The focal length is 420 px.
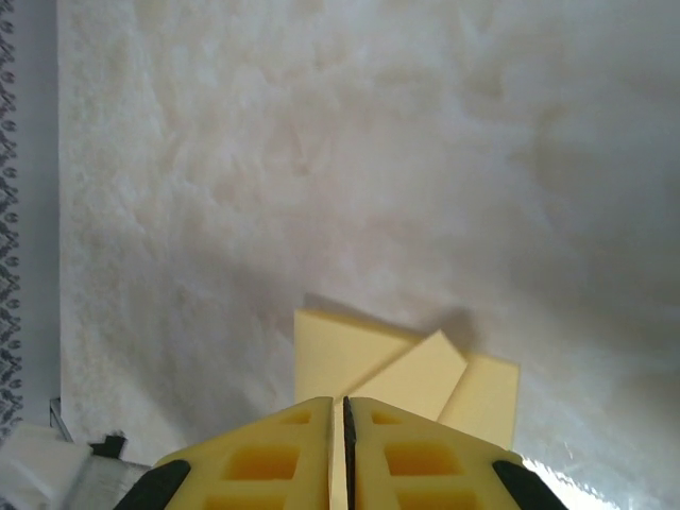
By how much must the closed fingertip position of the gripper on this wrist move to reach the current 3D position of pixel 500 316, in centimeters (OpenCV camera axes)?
(4.7, -1.9, 3.0)

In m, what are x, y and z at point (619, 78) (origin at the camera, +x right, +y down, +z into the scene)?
(0.067, -0.044, 0.099)

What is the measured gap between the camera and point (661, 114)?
94 mm

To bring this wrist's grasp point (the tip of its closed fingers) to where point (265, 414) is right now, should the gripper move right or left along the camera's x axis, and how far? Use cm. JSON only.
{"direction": "left", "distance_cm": 3.9}

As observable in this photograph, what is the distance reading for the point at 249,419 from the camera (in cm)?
22.5

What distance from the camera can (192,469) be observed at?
6.2cm

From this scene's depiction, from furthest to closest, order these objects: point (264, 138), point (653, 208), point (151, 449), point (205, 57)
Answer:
point (151, 449)
point (205, 57)
point (264, 138)
point (653, 208)

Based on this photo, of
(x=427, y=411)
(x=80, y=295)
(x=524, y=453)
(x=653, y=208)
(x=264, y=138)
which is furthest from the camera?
(x=80, y=295)

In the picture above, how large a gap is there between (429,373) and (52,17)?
66.9 cm

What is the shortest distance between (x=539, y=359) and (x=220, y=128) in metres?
0.20

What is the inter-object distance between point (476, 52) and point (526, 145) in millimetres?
33

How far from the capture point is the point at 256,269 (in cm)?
21.4

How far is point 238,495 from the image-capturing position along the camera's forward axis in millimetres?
57

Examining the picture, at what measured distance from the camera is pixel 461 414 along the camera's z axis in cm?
13.4

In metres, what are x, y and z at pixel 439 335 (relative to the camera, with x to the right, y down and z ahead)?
(0.033, 0.025, 0.138)

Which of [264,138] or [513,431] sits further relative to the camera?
[264,138]

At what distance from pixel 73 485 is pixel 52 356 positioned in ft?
1.91

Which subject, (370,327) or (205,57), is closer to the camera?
(370,327)

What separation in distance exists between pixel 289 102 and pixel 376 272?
9.0 centimetres

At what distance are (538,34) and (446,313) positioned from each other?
84mm

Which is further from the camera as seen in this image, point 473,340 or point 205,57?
point 205,57

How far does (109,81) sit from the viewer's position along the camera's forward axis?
1.203ft

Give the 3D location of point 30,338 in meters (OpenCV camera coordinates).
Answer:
(-0.439, 0.112, 0.585)

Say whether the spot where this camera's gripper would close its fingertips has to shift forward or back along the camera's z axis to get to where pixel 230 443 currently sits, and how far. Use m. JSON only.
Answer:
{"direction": "back", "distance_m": 0.024}

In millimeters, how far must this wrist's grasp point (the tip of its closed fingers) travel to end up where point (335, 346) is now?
80

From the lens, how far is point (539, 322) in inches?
4.53

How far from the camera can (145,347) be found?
13.02 inches
